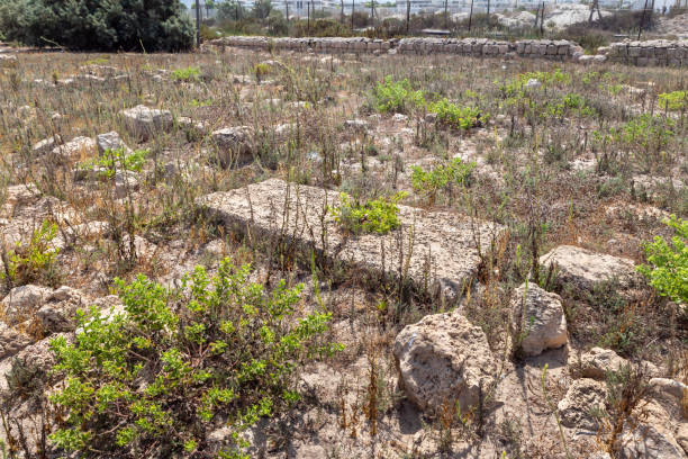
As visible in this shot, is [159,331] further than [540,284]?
No

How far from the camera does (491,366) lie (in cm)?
257

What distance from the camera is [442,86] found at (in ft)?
32.9

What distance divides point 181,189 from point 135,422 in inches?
112

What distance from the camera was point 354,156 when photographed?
625cm

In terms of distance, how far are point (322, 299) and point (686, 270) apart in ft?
7.68

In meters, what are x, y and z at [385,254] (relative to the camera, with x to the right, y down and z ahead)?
(0.31, 0.19, 3.42)

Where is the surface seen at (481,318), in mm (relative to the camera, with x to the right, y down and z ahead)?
(925, 600, 3041)

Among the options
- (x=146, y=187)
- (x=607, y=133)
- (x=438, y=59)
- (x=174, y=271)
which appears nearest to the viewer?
(x=174, y=271)

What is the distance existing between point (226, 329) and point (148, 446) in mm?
653

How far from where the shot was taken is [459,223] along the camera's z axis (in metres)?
4.04

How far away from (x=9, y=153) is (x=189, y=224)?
360 centimetres

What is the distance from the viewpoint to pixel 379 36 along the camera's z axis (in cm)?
2325

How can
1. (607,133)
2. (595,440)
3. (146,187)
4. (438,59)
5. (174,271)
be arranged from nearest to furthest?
(595,440) < (174,271) < (146,187) < (607,133) < (438,59)

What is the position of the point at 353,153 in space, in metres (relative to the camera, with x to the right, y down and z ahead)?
(0.13, -1.06, 6.30)

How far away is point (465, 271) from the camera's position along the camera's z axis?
10.9 ft

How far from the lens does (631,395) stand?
2.25m

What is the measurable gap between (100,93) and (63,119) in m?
1.76

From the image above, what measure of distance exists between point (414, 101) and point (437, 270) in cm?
582

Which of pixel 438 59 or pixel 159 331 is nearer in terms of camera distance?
pixel 159 331

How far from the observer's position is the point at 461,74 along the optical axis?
11.8 metres

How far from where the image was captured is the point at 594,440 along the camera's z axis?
2.24m
